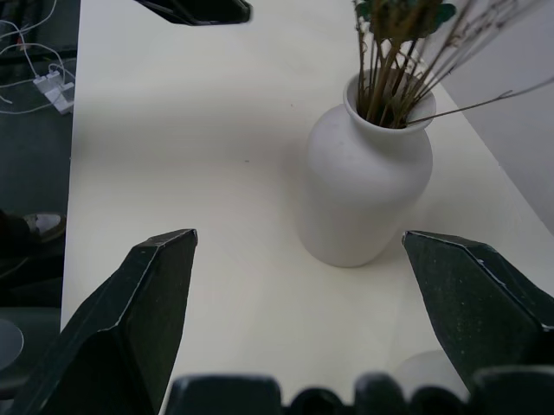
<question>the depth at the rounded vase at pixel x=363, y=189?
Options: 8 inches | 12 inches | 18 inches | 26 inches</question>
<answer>8 inches</answer>
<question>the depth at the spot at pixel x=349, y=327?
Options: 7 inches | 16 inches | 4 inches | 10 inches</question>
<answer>10 inches</answer>
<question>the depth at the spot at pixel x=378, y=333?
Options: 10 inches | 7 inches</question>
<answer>10 inches</answer>
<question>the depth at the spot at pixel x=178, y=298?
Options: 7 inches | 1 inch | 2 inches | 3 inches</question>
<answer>3 inches</answer>
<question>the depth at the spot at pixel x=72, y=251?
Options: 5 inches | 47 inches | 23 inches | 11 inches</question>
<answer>11 inches</answer>
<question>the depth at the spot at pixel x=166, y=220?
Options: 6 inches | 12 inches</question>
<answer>12 inches</answer>
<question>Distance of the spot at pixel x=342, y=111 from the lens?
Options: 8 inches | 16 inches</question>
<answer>8 inches</answer>
